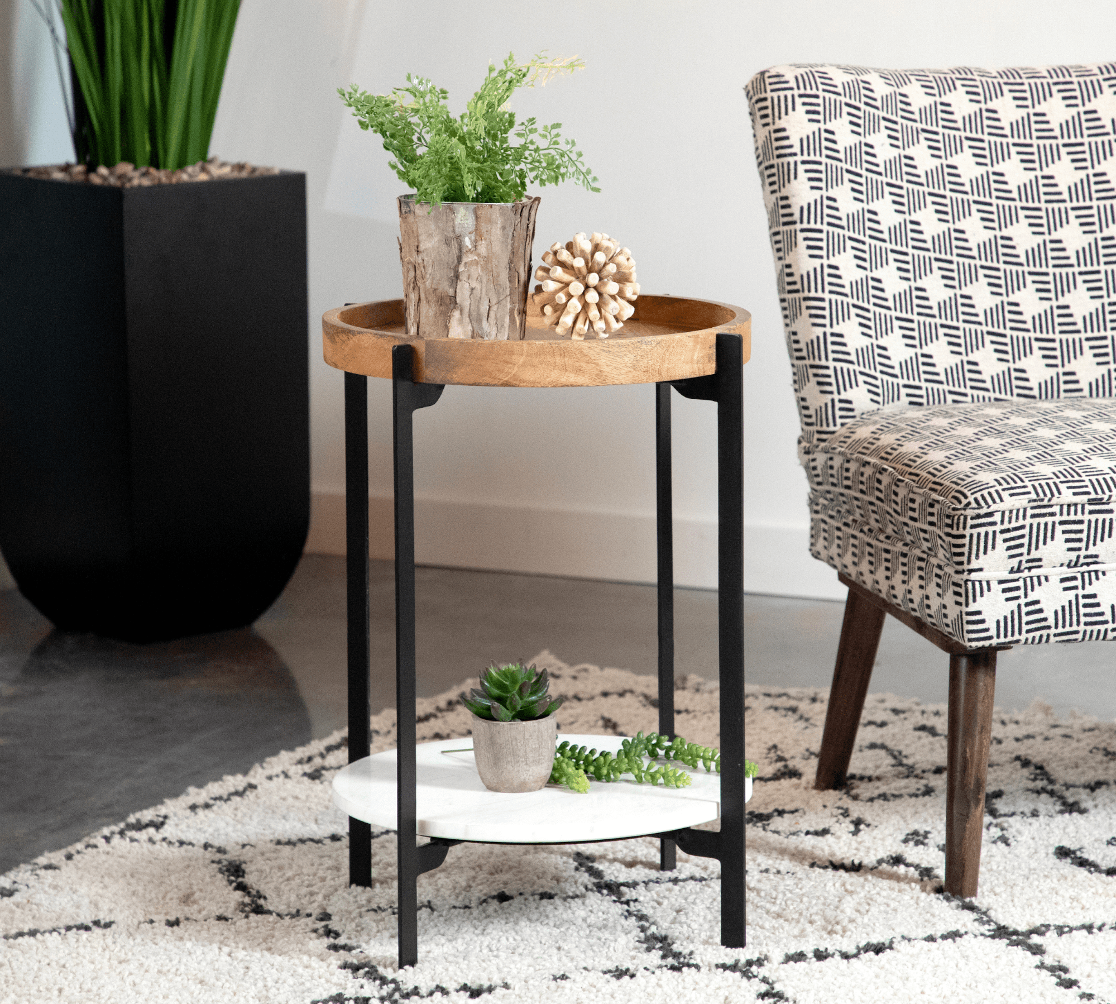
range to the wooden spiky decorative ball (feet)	7
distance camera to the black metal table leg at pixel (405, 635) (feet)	6
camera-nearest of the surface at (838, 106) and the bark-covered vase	bark-covered vase
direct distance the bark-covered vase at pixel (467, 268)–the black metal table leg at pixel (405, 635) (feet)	1
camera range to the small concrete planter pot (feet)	7
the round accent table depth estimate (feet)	6
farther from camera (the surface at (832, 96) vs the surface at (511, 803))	surface at (832, 96)
